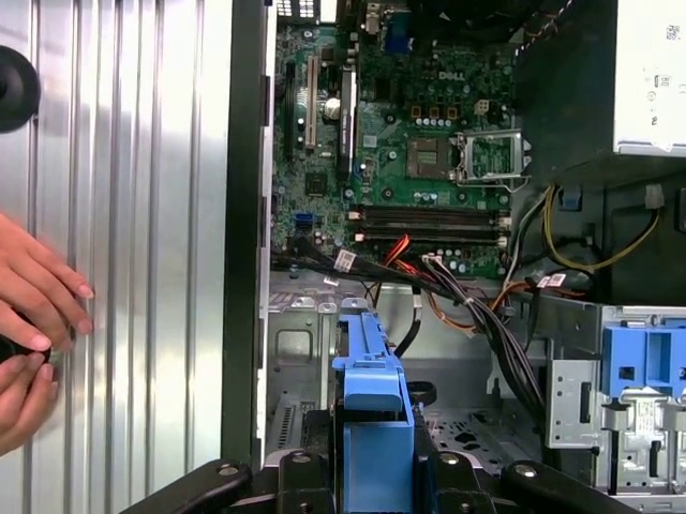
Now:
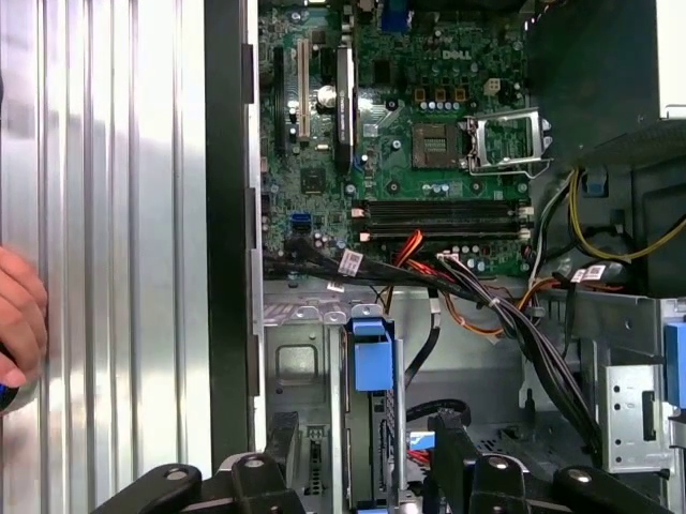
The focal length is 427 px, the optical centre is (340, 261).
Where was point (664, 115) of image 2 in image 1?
[616, 150]
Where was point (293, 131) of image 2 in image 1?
[300, 139]
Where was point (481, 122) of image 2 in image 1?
[470, 139]
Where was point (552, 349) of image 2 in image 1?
[516, 344]
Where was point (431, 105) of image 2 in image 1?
[425, 121]
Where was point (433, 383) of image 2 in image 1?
[414, 369]
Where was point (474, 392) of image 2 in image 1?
[450, 379]
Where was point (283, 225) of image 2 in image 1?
[287, 223]
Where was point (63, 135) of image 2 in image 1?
[93, 133]
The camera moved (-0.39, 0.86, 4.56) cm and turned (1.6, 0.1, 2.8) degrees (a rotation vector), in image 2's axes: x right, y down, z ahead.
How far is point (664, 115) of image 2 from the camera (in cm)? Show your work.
Match in image 1: (616, 150)
Lens distortion: small
Without the rotation = (616, 150) rotated by (-1.6, -0.1, -2.8) degrees = (608, 150)
Disparity in x = 608 - 664 = -56 px
Pixels from centre = 608 - 340 = 268 px
Depth = (focal length * move right - pixels from centre * move ahead) / disparity = (427 * (-0.39) - 268 * 4.56) / (-56) = (-166.53 - 1222.08) / (-56) = -1388.61 / (-56) = 24.8 cm
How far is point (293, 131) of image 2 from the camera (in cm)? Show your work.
Match in image 1: (300, 139)
Lens distortion: small
Without the rotation = (300, 139) rotated by (-1.6, -0.1, -2.8) degrees = (294, 154)
Disparity in y = 154 - 131 = 23 px
Pixels from centre = 154 - 261 = -107 px
Depth = (focal length * move down - pixels from centre * move ahead) / disparity = (427 * 0.86 - (-107) * 4.56) / 23 = (367.22 - (-487.92)) / 23 = 855.14 / 23 = 37.2 cm
